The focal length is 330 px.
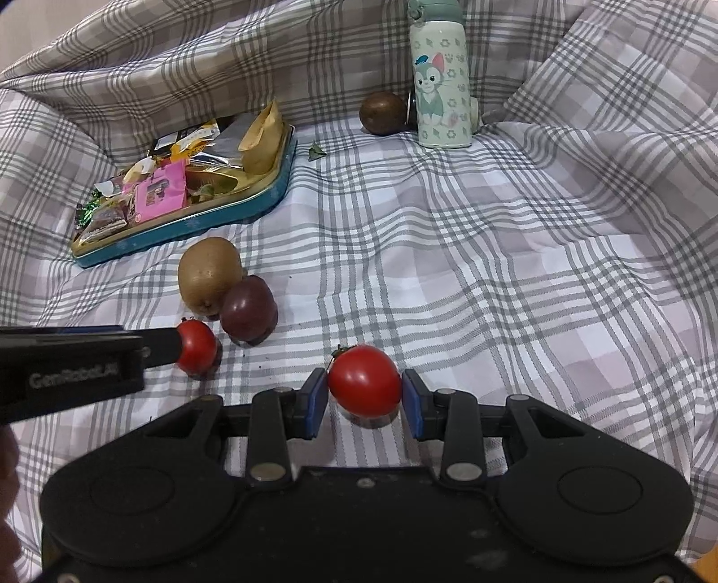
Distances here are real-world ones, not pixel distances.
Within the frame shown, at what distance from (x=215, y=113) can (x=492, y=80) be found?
0.39 meters

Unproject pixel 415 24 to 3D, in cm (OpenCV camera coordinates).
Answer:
(5.0, -29.3, 27.2)

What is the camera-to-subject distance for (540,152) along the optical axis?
1.020 ft

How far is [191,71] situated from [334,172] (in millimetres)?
236

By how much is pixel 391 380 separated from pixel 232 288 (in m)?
0.13

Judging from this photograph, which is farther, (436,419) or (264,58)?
(264,58)

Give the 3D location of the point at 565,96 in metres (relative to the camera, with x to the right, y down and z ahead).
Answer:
(0.216, -0.219, 0.273)

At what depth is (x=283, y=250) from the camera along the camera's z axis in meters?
0.27

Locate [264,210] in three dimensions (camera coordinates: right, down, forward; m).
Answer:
(-0.098, -0.081, 0.299)

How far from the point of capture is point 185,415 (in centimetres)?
7.6

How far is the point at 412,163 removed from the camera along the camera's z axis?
0.33 metres

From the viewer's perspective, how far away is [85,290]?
0.28 metres

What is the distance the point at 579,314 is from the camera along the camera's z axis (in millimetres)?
198

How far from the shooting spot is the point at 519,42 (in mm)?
288

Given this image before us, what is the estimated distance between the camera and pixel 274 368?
201mm

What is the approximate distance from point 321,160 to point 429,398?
31.6 centimetres

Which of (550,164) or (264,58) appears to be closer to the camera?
(550,164)

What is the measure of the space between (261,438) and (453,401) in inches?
2.12

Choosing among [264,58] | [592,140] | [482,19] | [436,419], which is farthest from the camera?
[264,58]

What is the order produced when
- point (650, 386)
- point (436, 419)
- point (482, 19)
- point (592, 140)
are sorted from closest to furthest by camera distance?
point (436, 419) < point (650, 386) < point (592, 140) < point (482, 19)

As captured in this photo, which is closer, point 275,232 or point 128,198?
point 275,232

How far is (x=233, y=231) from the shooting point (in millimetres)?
295

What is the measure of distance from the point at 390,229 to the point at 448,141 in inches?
6.35
